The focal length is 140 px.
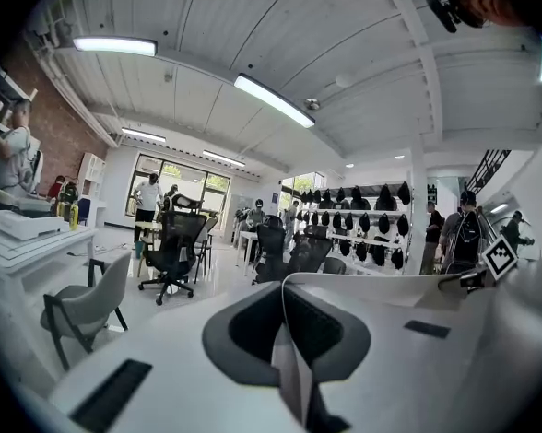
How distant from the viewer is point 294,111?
1.527 m

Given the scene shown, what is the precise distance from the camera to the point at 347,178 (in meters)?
6.708

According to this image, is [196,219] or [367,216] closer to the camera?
[196,219]

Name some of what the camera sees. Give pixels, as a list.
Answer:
- tablecloth [289,349]

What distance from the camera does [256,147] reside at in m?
3.310

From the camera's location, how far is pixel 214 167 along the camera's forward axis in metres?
4.436

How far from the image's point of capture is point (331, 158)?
2.950 m

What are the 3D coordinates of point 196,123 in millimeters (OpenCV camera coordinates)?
(-1633, -2000, 2513)

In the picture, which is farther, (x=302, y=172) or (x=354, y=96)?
(x=302, y=172)

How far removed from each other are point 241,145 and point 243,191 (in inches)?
73.57

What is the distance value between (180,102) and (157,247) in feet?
9.418

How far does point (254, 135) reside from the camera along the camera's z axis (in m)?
2.792

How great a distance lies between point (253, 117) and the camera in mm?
2211

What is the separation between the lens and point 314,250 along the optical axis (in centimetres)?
153.4

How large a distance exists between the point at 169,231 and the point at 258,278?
1012mm

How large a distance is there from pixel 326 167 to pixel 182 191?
437.5cm

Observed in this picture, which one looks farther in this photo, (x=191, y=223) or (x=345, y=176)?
(x=345, y=176)

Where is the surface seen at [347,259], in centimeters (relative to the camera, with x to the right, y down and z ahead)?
(114.2, 65.5, 189.1)
